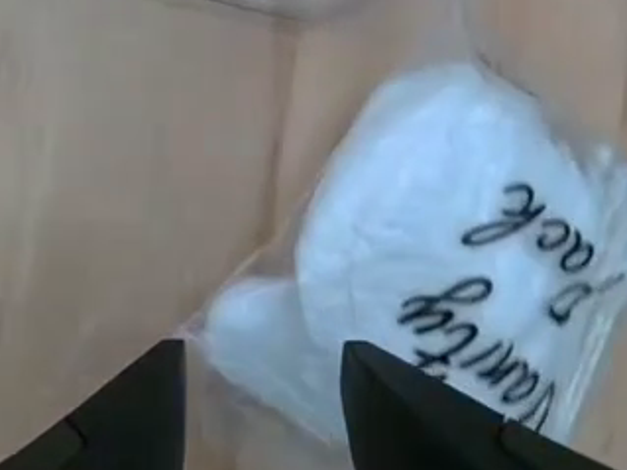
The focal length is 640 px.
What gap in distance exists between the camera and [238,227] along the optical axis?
0.435 feet

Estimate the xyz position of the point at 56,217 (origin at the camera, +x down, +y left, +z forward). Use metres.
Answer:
(-0.004, 0.049, 0.116)

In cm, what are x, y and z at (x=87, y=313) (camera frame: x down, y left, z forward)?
(1.5, 4.4, 11.7)

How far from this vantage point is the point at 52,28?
118 millimetres

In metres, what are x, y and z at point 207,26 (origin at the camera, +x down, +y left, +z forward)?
(-0.044, 0.023, 0.133)

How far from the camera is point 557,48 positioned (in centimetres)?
17.7

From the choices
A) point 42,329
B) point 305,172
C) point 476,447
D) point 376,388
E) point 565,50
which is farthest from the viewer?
point 565,50

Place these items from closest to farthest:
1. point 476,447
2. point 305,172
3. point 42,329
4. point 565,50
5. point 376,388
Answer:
1. point 476,447
2. point 376,388
3. point 42,329
4. point 305,172
5. point 565,50

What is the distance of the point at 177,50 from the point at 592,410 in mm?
136

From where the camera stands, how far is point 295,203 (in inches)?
5.46

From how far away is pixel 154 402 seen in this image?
0.078 metres

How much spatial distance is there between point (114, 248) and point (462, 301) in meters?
0.067

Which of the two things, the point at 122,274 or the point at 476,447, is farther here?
the point at 122,274

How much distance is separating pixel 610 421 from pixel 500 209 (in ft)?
0.270

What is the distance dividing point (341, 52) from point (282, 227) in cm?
4.3

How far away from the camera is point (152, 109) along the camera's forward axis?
0.414ft

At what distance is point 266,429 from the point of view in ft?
0.431

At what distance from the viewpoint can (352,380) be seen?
103mm

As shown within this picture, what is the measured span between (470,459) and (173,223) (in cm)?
7.7

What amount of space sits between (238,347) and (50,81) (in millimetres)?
63

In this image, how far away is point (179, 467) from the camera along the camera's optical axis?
0.092m

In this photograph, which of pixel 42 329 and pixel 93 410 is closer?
pixel 93 410

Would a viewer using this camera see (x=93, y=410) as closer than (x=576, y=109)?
Yes
